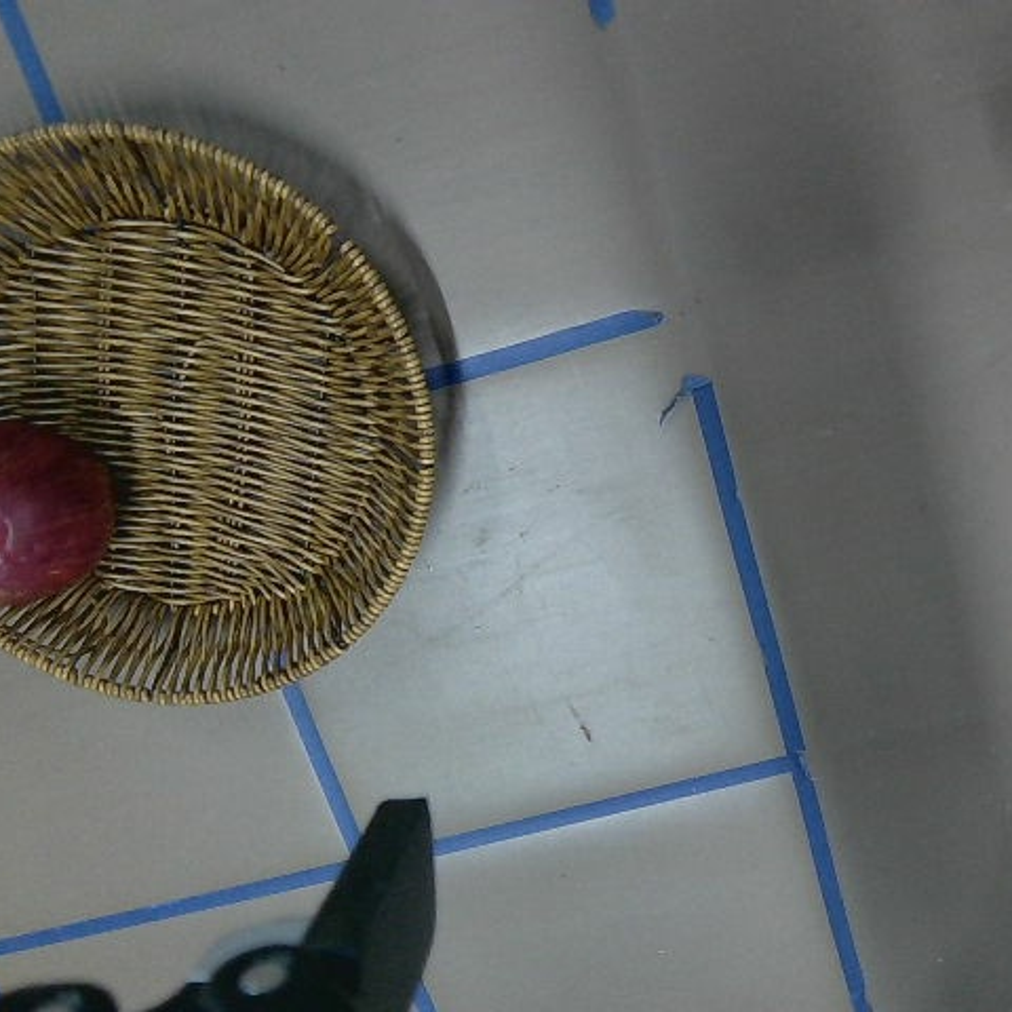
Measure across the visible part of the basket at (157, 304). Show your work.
Actual size ≈ 24.6 cm
Edges: (192, 140), (192, 703)
Size in pixels = 703 - 140 = 563 px
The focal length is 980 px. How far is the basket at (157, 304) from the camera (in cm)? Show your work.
Distance from the camera = focal length × actual size / size in pixels = 980 × 24.6 / 563 = 42.8 cm
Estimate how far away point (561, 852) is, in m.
0.51
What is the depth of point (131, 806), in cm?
49.9
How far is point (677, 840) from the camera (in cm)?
50.4
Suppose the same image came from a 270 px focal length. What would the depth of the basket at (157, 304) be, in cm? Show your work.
Distance from the camera = focal length × actual size / size in pixels = 270 × 24.6 / 563 = 11.8 cm
